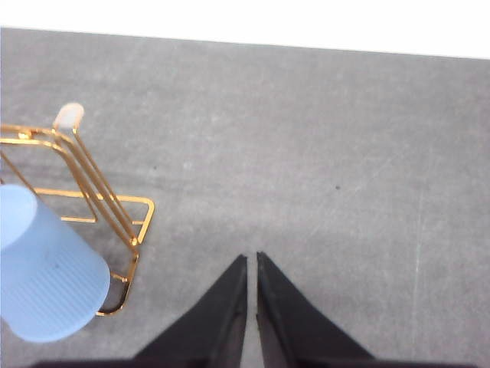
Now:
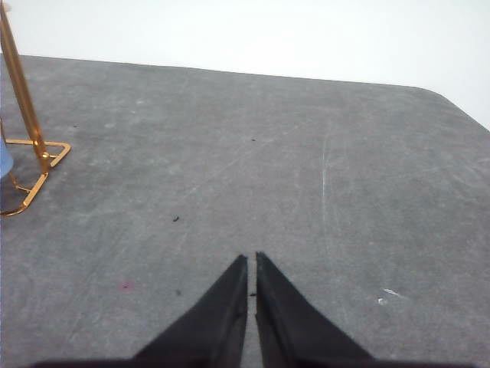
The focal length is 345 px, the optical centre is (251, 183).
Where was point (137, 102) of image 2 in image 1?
[212, 119]
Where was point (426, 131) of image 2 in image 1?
out of view
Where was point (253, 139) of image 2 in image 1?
[337, 187]
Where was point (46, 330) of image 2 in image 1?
out of view
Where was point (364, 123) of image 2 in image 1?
[474, 150]
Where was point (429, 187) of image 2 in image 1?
out of view
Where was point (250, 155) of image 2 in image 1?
[335, 216]
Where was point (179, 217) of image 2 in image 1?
hidden
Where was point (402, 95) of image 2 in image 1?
out of view
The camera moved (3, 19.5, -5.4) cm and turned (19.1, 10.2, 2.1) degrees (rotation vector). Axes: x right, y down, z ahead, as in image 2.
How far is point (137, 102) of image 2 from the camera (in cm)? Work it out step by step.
Match in image 1: (212, 119)
Lens distortion: small
Corrected for the turn = (212, 119) rotated by (-19.1, -10.2, -2.1) degrees = (147, 238)
Parallax in y = 238 − 102 = 136 px
Pixels from centre = 238 − 183 = 55 px
Depth = (focal length × move down − pixels from centre × move ahead) / parallax = (345 × 19.5 − 55 × (-5.4)) / 136 = (6727.5 − (-297)) / 136 = 7024.5 / 136 = 51.7 cm
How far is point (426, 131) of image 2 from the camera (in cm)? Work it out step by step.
Match in image 1: out of view, so can't triangulate
Estimated depth ≈ 52.3 cm
